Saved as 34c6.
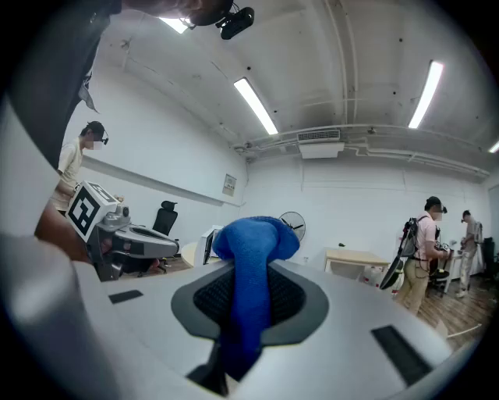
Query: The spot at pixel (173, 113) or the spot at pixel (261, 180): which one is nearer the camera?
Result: The closer one is the spot at pixel (173, 113).
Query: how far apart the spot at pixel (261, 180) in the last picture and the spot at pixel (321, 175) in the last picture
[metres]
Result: Best guess: 1.69 m.
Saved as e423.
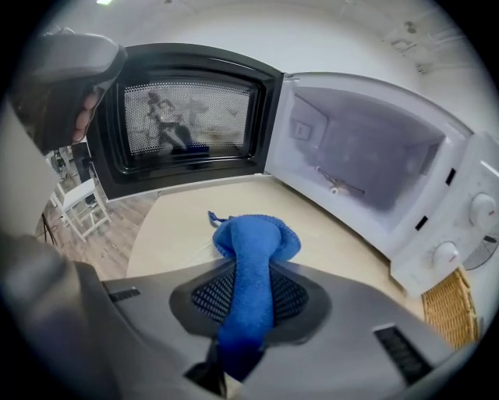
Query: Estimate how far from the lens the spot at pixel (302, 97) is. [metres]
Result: The camera is 0.21 m from the spot at pixel (302, 97).
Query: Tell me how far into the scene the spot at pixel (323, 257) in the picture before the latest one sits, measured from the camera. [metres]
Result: Roughly 2.24 m from the viewpoint.
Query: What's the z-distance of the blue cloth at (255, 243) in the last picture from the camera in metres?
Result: 0.09 m from the camera.
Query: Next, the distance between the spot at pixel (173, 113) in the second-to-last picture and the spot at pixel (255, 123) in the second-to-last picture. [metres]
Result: Approximately 1.80 m.
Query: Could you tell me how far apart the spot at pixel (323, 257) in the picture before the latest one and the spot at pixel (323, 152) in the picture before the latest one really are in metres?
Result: About 2.38 m, straight-line.
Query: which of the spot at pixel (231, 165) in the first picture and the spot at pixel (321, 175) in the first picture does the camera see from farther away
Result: The farther one is the spot at pixel (231, 165) in the first picture.
